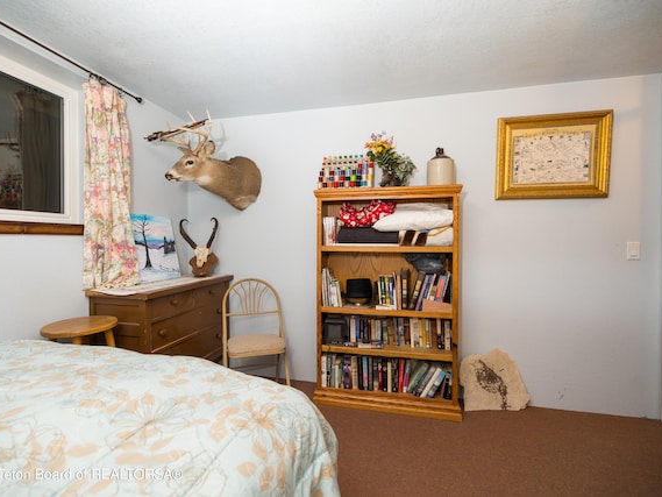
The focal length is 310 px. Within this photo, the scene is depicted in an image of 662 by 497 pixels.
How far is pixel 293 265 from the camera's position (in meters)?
2.67

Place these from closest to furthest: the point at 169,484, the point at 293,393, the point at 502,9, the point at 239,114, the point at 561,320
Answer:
the point at 169,484 → the point at 293,393 → the point at 502,9 → the point at 561,320 → the point at 239,114

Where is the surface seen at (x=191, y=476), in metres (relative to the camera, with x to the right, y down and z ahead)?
(-0.26, 0.43, 0.58)

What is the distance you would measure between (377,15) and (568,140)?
5.38ft

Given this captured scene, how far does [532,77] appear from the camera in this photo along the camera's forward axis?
2118 mm

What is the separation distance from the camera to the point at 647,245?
215 cm

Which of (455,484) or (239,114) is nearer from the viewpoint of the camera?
(455,484)

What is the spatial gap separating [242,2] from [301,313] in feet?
6.93

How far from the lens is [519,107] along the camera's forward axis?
7.46 feet

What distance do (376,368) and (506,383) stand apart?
95cm

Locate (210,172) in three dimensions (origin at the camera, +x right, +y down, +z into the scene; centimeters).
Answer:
(-93, -58, 235)

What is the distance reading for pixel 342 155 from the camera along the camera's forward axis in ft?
8.36

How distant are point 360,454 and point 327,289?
3.47 feet

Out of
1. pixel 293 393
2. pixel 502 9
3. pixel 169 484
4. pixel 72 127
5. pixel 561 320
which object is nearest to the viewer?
pixel 169 484

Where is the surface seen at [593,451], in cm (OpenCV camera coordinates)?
(151, 116, 182)

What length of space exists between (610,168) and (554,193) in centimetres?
38

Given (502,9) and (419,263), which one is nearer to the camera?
(502,9)

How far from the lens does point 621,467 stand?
170cm

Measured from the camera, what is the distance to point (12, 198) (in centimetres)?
163

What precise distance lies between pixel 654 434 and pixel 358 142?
2.74 meters

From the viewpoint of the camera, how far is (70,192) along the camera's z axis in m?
1.88

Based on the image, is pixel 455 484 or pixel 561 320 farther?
pixel 561 320

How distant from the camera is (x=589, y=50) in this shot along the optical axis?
182 cm
